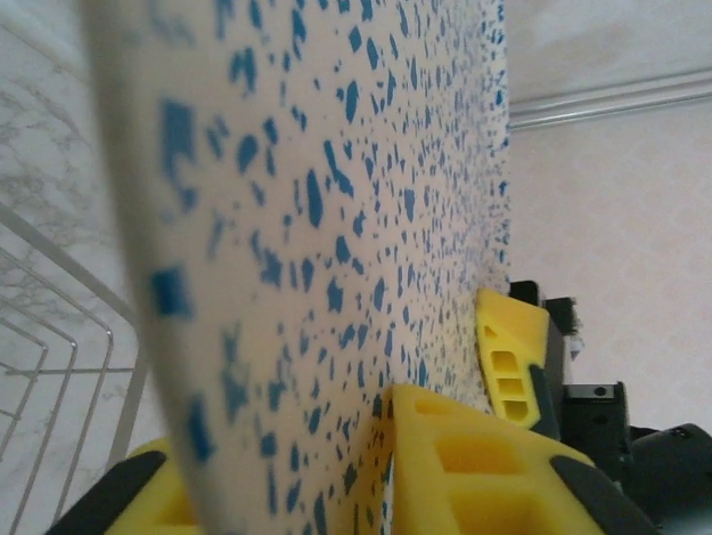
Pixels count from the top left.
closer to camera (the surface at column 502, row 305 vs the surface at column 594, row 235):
The surface at column 502, row 305.
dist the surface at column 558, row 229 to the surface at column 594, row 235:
4.8 cm.
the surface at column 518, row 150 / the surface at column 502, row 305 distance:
53.2 cm.
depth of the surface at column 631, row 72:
59.2 cm.
